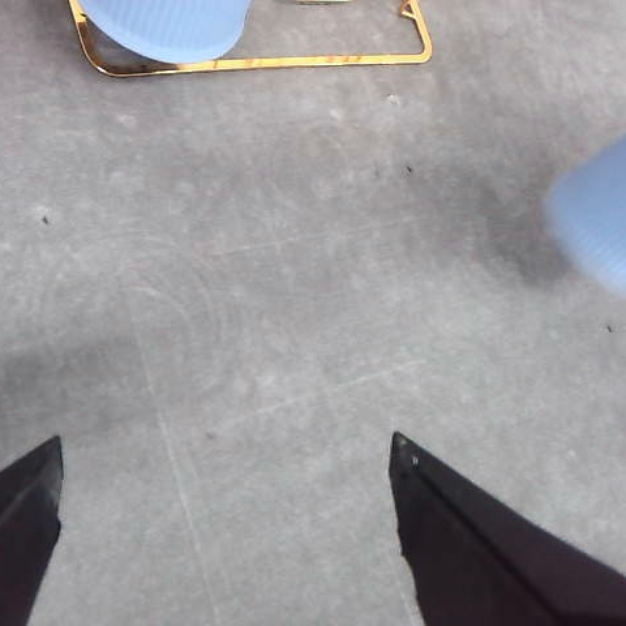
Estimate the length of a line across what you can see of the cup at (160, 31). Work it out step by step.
Actual size ≈ 6.3 cm
Edges: (103, 31), (241, 31)
Size in the image = 241 − 103 = 138 px
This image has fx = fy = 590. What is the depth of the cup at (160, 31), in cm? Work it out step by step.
Distance = focal length × actual size ÷ size in the image = 590 × 6.3 ÷ 138 = 26.9 cm
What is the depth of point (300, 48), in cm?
35.6
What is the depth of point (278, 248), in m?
0.311
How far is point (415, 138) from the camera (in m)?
0.371
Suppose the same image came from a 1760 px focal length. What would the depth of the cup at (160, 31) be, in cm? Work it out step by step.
Distance = focal length × actual size ÷ size in the image = 1760 × 6.3 ÷ 138 = 80.3 cm
